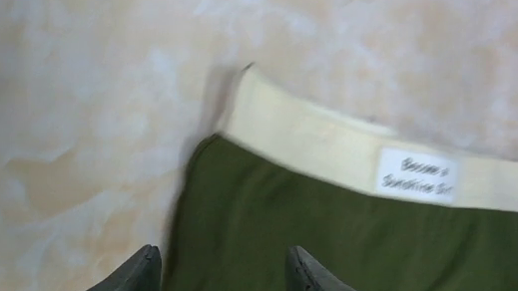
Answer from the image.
If the arm reached for the image centre instead of the white label @ (415, 175), which way would it need to shift to reach the white label @ (415, 175), left or right?
=> Right.
To move the green cloth @ (442, 260) to the centre of the picture, should it be slid right or left?
=> Left.
To get the white label @ (415, 175) centred in the shot as soon as possible, should the camera turn left or right?
=> Right.
